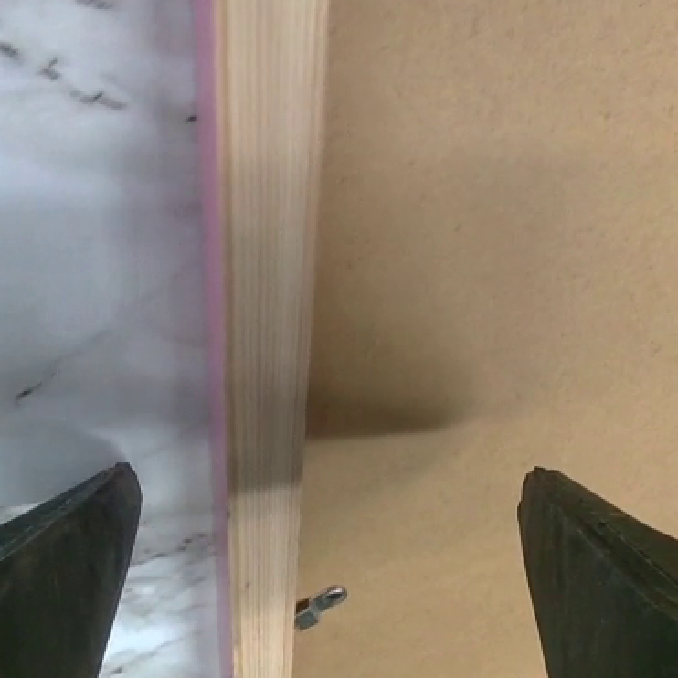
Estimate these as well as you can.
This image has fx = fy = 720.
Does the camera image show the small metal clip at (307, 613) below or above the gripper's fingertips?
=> below
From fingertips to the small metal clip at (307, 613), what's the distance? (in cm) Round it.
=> 6 centimeters
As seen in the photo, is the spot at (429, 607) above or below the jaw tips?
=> below
